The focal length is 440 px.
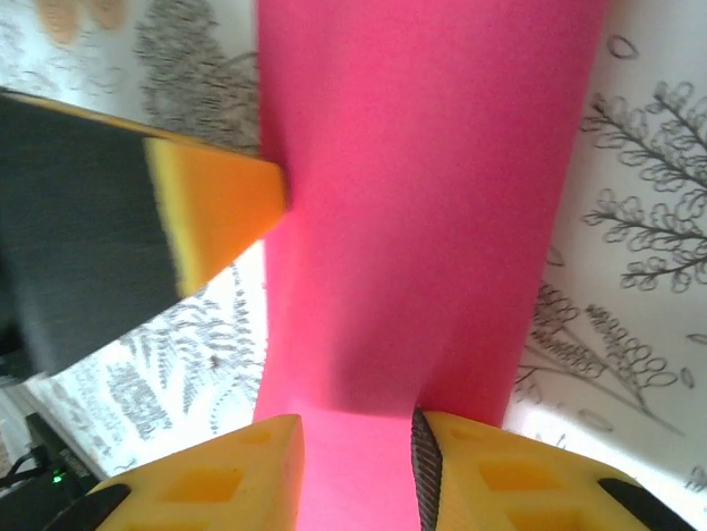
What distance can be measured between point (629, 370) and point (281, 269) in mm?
93

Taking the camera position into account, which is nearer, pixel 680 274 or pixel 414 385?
pixel 680 274

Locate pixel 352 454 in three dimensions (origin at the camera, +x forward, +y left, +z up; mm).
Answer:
(130, 0, -55)

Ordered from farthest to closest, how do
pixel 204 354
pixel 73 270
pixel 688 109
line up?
pixel 204 354 → pixel 73 270 → pixel 688 109

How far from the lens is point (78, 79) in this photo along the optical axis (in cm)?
18.3

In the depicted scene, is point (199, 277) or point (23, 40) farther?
point (23, 40)

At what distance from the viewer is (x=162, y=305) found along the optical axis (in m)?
0.098

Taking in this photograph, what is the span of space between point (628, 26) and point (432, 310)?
64 millimetres

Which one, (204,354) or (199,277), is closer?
(199,277)

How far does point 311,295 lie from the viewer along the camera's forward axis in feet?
0.406

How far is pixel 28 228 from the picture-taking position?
0.084 metres

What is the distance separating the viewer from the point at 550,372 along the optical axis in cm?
9.4

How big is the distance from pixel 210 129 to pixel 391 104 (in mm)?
71

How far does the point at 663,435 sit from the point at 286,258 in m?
0.099

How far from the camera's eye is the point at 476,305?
0.318 ft

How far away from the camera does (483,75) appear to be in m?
0.081

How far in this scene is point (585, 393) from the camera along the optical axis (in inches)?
3.57

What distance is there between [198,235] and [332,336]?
4.5 cm

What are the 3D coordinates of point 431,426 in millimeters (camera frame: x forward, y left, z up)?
(81, -14, -29)

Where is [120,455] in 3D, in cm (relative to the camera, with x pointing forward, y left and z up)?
(30.7, 16.2, -13.2)

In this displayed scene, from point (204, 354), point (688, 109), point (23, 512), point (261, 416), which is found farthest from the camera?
point (23, 512)

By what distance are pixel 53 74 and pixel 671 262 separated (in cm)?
23.8

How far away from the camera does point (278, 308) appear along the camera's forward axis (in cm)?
14.2
